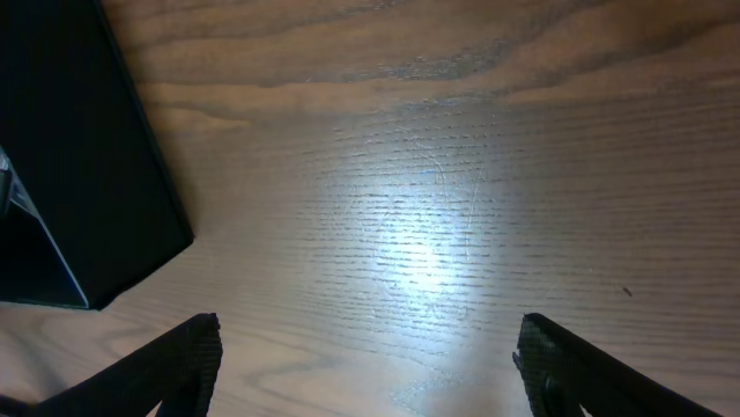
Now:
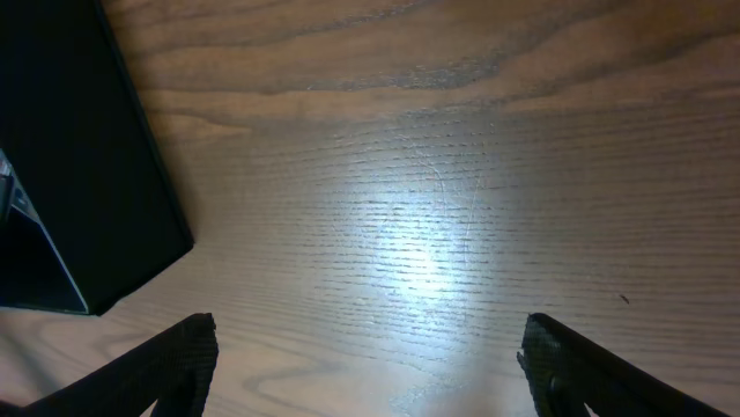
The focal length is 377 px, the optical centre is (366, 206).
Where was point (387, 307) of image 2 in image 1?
[388, 301]
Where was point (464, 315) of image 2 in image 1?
[465, 309]
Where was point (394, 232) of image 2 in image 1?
[395, 225]
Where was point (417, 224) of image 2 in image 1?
[418, 217]
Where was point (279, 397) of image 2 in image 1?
[280, 392]
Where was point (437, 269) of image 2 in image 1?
[438, 262]
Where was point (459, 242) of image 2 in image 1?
[460, 235]
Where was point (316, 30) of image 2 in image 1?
[315, 21]
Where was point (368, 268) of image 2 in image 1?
[369, 262]
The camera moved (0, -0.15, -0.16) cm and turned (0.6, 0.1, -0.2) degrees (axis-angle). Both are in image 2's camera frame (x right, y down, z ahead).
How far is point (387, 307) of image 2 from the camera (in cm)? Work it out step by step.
Match in image 1: (388, 301)
Lens distortion: small
With the camera's turn undone = (388, 301) rotated by (-0.6, -0.1, 0.2) degrees = (387, 305)
Parallax in y = 305 - 307 = -2 px, too small to triangulate
Depth by eye ~ 24.3 cm
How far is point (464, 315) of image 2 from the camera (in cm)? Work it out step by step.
Match in image 1: (465, 309)
Lens distortion: small
With the camera's turn undone = (465, 309) rotated by (-0.6, -0.1, 0.2) degrees = (464, 314)
Parallax in y = 314 - 315 = -1 px, too small to triangulate
Depth by eye ~ 22.6 cm
